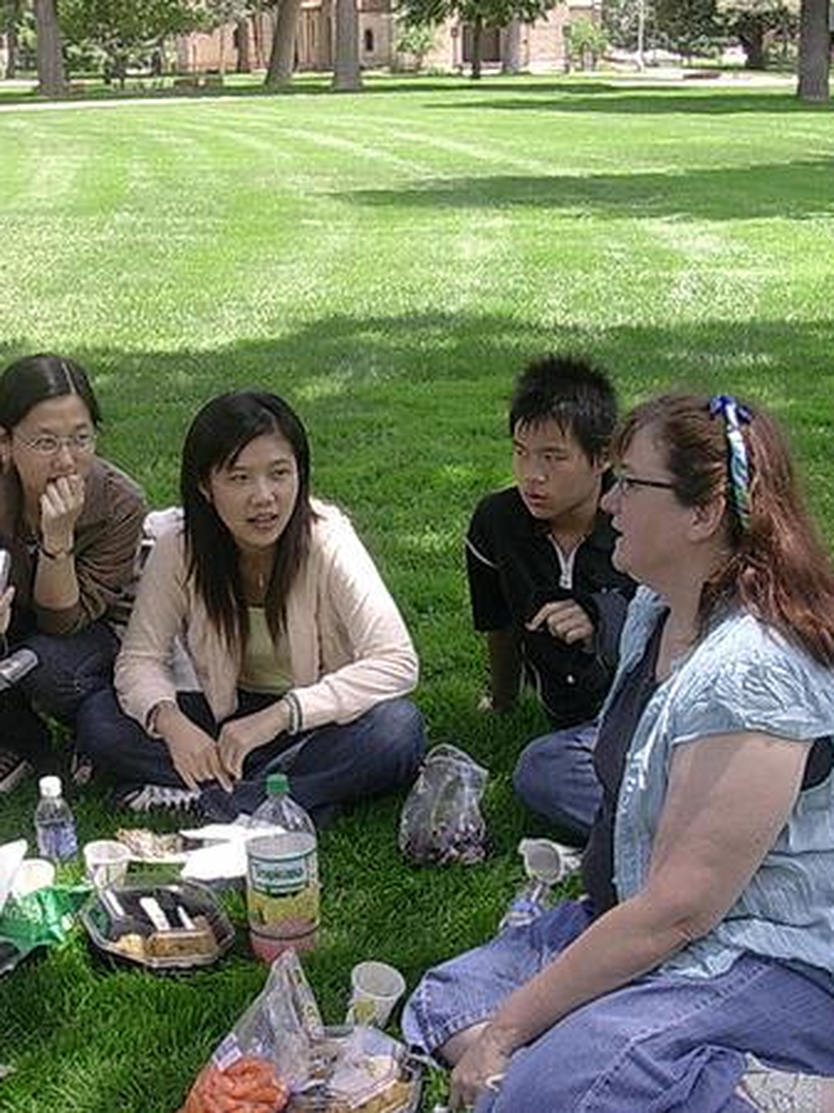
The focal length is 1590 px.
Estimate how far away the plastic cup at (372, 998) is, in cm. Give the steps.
Opposite edges: (376, 961), (376, 1027)
Actual size ~ 13.5 cm
Size in the image = 1027 - 961 = 66 px
Distance = focal length * actual size / size in the image = 1590 * 13.5 / 66 = 325.2 cm
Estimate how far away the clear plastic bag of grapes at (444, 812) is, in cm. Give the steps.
Opposite edges: (443, 744), (443, 866)
Actual size ~ 30.1 cm
Size in the image = 866 - 744 = 122 px
Distance = focal length * actual size / size in the image = 1590 * 30.1 / 122 = 392.3 cm
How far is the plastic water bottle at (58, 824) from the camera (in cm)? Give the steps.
Opposite edges: (47, 775), (60, 862)
Actual size ~ 22.1 cm
Size in the image = sqrt((60 - 47)**2 + (862 - 775)**2) = 88 px
Distance = focal length * actual size / size in the image = 1590 * 22.1 / 88 = 399.3 cm
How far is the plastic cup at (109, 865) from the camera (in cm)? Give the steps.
Opposite edges: (106, 839), (106, 889)
Actual size ~ 11.9 cm
Size in the image = 889 - 839 = 50 px
Distance = focal length * actual size / size in the image = 1590 * 11.9 / 50 = 378.4 cm
